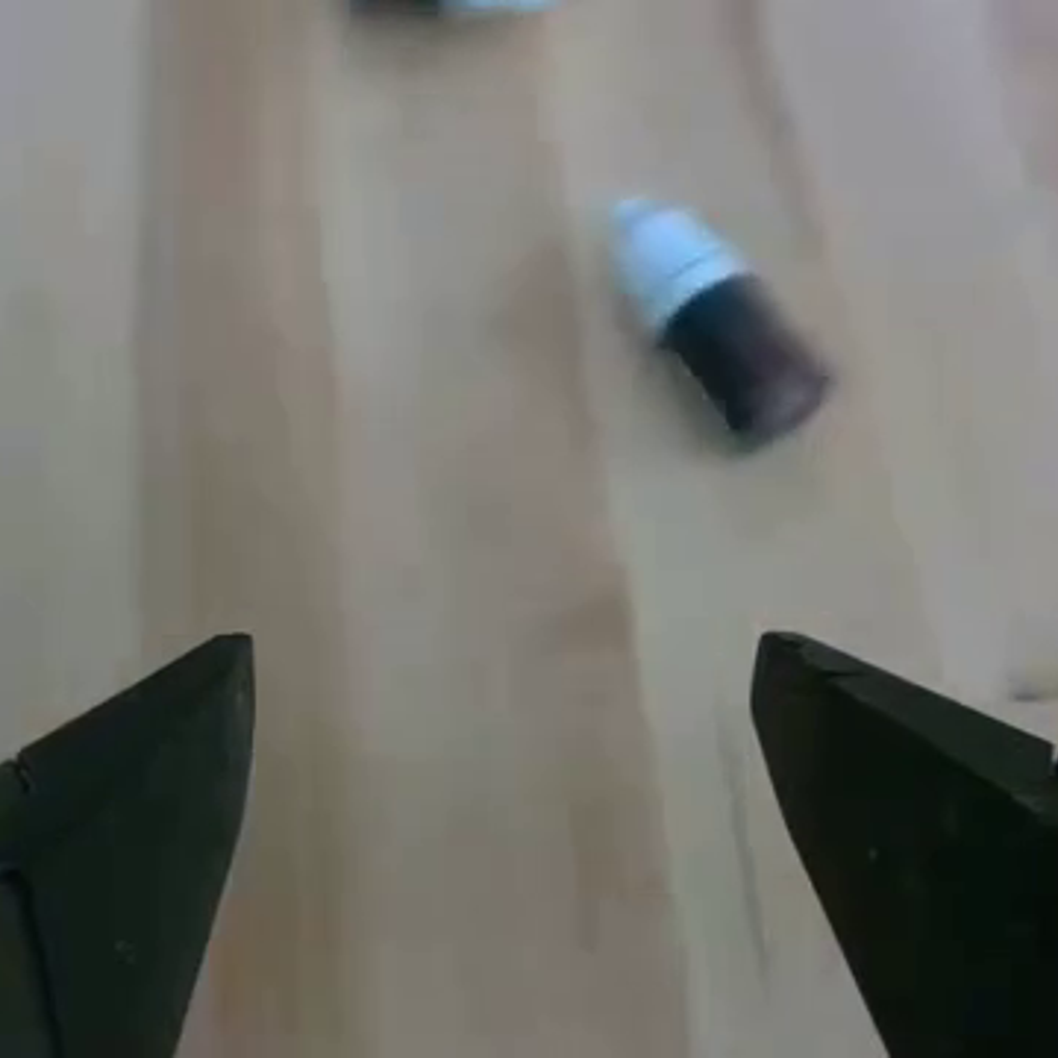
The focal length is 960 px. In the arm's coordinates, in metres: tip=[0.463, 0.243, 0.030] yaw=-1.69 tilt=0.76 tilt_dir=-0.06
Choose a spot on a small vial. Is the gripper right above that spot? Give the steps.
Small vial: at (709, 318)
Where the gripper would land: (520, 737)
Offset right in the picture ≈ 0.030 m
Offset up in the picture ≈ 0.062 m
Picture right, in the arm's axes = (cos(yaw), sin(yaw)) = (cos(-1.69), sin(-1.69)) = (-0.119, -0.993)
Picture up, in the arm's axes = (-sin(yaw), cos(yaw)) = (0.993, -0.119)
Move = offset right × picture right + offset up × picture up = 0.030 × (-0.119, -0.993) + 0.062 × (0.993, -0.119) = (0.058, -0.037) m
Goal = tip + move = (0.463, 0.243) + (0.058, -0.037) = (0.521, 0.206) m
Distance to move = √(0.058² + (-0.037)²) = 0.069 m
Lined up (within 0.02 m)? 0.069 ≥ 0.02, so no
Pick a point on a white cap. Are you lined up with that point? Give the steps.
White cap: at (674, 260)
Where the gripper would land: (520, 737)
Offset right in the picture ≈ 0.025 m
Offset up in the picture ≈ 0.074 m
Picture right, in the arm's axes = (cos(yaw), sin(yaw)) = (cos(-1.69), sin(-1.69)) = (-0.119, -0.993)
Picture up, in the arm's axes = (-sin(yaw), cos(yaw)) = (0.993, -0.119)
Move = offset right × picture right + offset up × picture up = 0.025 × (-0.119, -0.993) + 0.074 × (0.993, -0.119) = (0.071, -0.034) m
Goal = tip + move = (0.463, 0.243) + (0.071, -0.034) = (0.534, 0.209) m
Distance to move = √(0.071² + (-0.034)²) = 0.079 m
Lined up (within 0.02 m)? 0.079 ≥ 0.02, so no
